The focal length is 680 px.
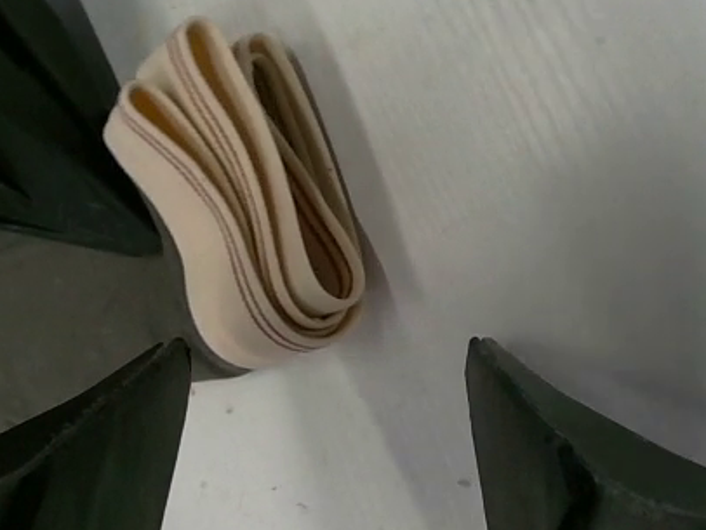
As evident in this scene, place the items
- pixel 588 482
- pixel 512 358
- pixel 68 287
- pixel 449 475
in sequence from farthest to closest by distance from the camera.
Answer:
pixel 68 287 > pixel 449 475 > pixel 512 358 > pixel 588 482

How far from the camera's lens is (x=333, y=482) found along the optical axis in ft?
0.64

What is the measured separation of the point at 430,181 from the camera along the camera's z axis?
15.8cm

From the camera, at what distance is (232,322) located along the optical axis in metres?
0.16

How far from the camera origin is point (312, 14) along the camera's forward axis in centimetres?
16.5

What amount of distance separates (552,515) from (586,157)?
7.8cm

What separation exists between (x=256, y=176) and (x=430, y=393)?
0.07 meters

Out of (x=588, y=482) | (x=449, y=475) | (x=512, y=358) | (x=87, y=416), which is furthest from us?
(x=449, y=475)

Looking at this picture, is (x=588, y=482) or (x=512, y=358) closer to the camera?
(x=588, y=482)

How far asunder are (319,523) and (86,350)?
0.09 metres

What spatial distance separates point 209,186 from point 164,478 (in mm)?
61

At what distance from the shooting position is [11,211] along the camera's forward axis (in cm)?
17.8

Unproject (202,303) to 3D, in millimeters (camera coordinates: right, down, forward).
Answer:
(-35, 9, 160)

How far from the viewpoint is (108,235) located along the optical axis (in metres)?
0.18

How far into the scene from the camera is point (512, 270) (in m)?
0.15

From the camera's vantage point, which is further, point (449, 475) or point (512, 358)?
point (449, 475)

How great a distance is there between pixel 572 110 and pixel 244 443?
0.453ft

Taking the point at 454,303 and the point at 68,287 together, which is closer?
the point at 454,303

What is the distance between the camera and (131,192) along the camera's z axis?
0.18 metres

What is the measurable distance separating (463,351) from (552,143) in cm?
5.4

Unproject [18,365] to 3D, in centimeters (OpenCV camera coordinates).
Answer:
(-11.6, 3.5, 23.8)

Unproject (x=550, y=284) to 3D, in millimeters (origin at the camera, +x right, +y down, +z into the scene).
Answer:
(43, 4, 148)

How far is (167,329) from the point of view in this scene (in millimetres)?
201
